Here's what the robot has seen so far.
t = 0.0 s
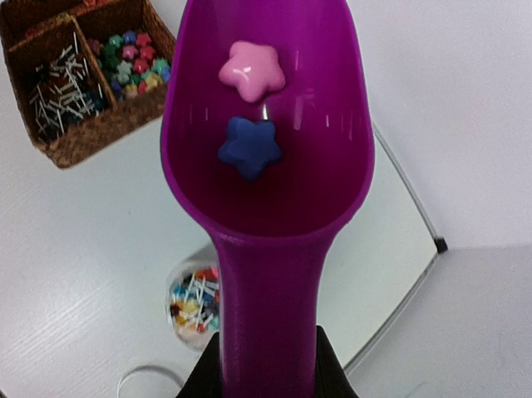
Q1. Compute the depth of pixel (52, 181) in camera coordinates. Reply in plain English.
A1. Approximately 28.2 cm.

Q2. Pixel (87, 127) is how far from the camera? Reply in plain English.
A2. Looks like 24.3 cm.

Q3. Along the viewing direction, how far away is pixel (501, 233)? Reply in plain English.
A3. Maybe 37.2 cm.

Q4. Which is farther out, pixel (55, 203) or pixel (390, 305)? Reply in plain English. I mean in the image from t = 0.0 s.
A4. Probably pixel (390, 305).

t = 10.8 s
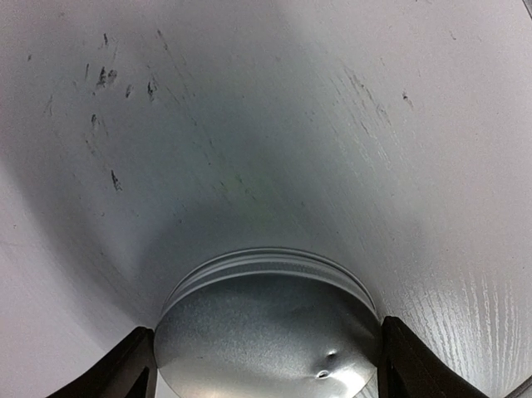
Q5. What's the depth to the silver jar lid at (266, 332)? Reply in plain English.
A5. The depth is 8.2 cm.

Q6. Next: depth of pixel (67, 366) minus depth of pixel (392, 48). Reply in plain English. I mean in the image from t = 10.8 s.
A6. By about 3.7 cm.

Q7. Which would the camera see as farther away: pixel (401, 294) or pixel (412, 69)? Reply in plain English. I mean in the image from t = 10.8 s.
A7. Pixel (401, 294) is further away.

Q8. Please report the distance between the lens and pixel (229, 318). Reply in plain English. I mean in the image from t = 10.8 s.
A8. The camera is 8.1 cm from pixel (229, 318).

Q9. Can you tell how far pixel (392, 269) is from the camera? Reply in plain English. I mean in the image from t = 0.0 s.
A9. 43.0 cm.

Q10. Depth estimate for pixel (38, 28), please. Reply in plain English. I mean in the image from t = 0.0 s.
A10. Roughly 28.7 cm from the viewpoint.

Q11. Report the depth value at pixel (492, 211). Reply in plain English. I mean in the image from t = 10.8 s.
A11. Estimated at 8.4 cm.

